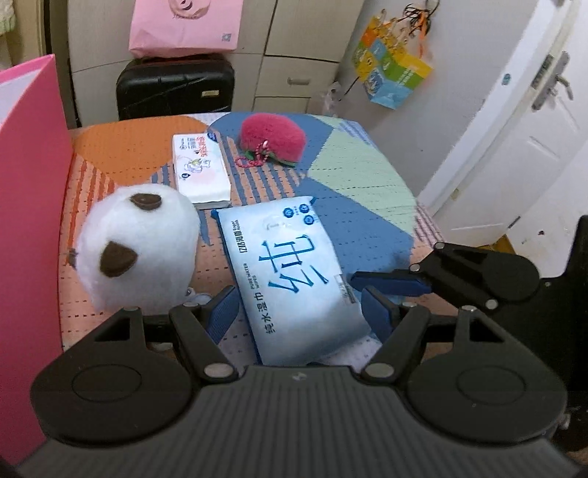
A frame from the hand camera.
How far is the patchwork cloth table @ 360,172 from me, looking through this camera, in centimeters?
29.7 centimeters

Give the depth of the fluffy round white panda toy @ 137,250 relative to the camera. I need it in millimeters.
113 millimeters

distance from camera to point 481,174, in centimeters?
70.4 centimeters

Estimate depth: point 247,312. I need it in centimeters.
15.9 centimeters

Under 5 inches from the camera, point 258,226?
no

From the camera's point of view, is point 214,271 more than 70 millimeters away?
yes

